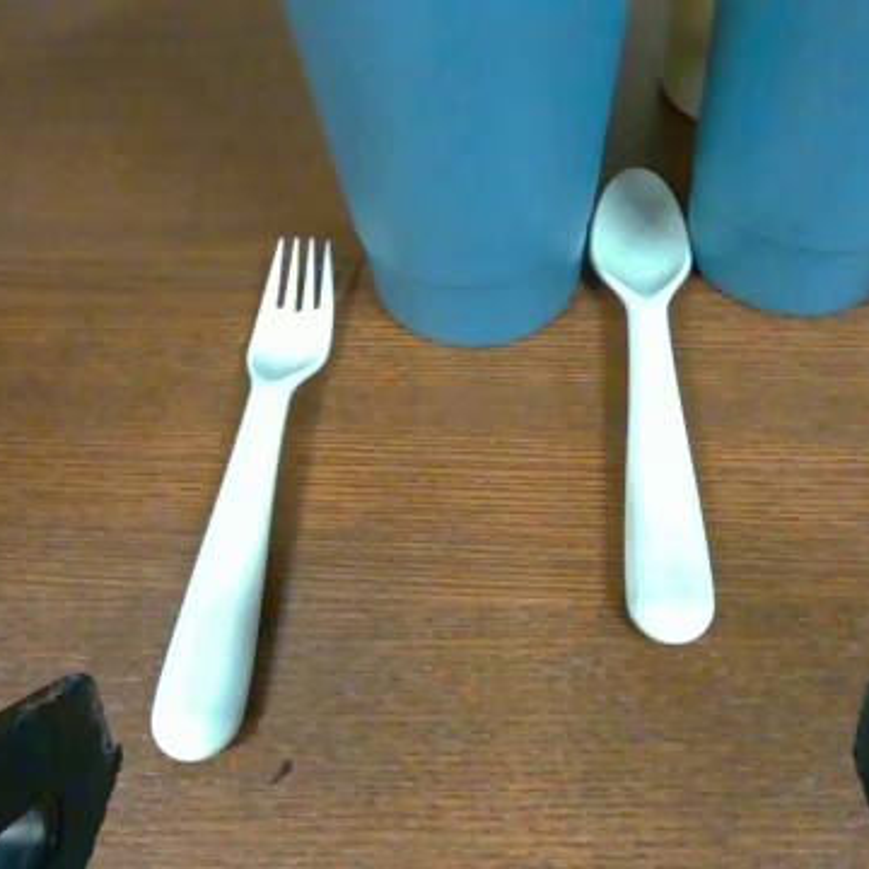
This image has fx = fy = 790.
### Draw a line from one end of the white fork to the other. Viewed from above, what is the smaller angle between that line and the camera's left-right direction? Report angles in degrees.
About 84°

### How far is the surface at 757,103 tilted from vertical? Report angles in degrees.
About 3°

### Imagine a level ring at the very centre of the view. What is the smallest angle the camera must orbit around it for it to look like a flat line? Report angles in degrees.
About 58°

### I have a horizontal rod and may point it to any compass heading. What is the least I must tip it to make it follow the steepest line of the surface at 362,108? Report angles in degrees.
About 87°

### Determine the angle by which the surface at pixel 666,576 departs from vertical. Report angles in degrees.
About 87°

